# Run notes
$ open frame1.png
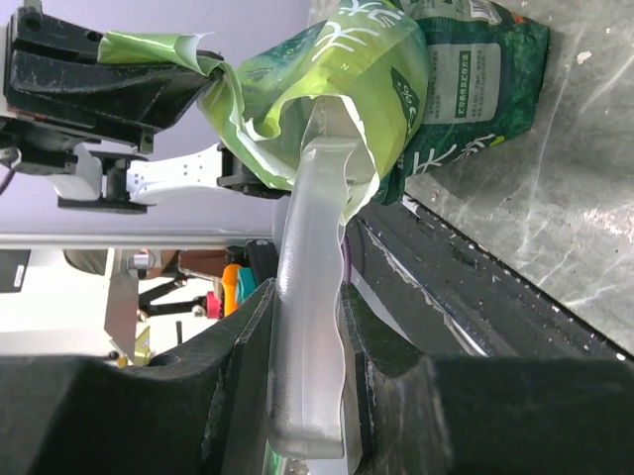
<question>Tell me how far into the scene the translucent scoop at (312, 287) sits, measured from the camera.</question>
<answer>I'd estimate 12.6 cm.</answer>
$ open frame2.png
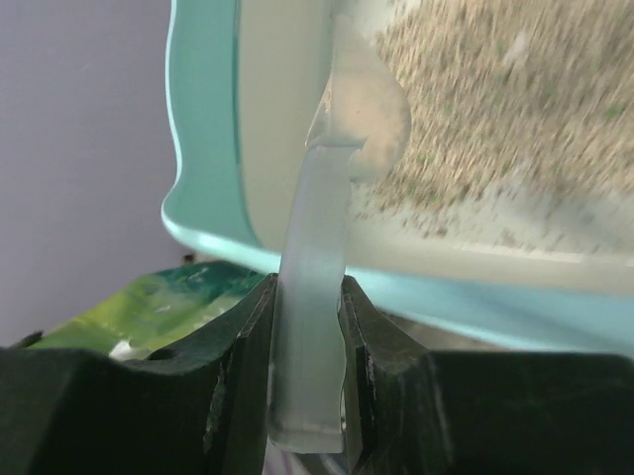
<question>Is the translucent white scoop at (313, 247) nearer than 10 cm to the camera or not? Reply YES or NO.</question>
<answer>NO</answer>
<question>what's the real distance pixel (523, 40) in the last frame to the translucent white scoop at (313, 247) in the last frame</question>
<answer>Around 22.1 cm.</answer>
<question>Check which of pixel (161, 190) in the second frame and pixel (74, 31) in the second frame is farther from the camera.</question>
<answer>I think pixel (161, 190) in the second frame.</answer>
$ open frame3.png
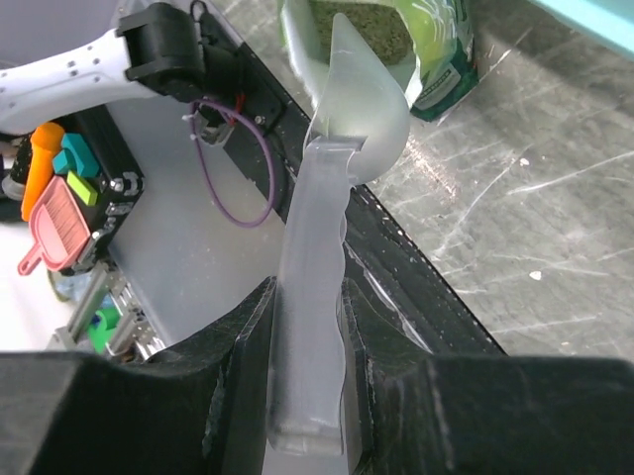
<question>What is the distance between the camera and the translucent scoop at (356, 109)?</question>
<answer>Close to 18.6 cm.</answer>
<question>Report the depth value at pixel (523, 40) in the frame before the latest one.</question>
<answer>25.4 cm or so.</answer>
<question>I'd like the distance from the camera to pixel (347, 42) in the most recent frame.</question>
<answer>Maybe 19.0 cm.</answer>
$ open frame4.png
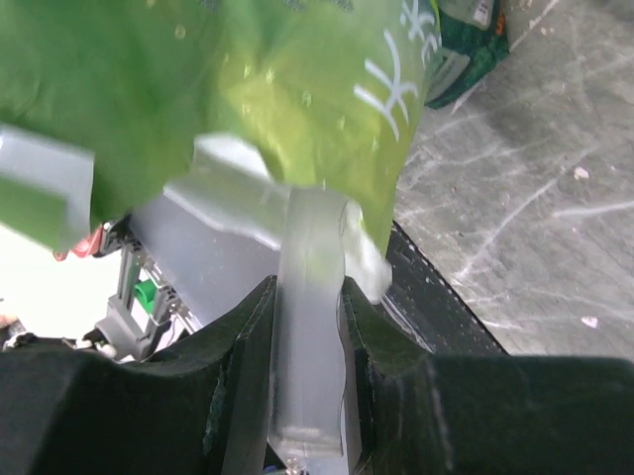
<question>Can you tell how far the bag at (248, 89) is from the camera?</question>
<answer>Close to 12.3 cm.</answer>
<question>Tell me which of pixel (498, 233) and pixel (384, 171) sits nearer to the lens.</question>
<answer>Pixel (384, 171), it seems.</answer>
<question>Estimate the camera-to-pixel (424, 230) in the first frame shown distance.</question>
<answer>The camera is 35.6 cm from pixel (424, 230) in the first frame shown.</answer>
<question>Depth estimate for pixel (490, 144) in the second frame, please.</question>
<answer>Approximately 27.6 cm.</answer>
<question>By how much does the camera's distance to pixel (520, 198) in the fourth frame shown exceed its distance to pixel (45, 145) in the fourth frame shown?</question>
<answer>16.8 cm behind.</answer>
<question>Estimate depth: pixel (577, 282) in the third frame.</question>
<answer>About 34.6 cm.</answer>
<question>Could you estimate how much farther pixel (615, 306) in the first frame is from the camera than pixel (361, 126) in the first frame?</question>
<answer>Approximately 3.0 cm.</answer>
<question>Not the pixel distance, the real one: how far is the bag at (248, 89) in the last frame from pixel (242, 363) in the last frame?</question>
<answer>Close to 8.6 cm.</answer>
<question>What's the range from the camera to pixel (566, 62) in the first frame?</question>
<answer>Approximately 22.8 cm.</answer>
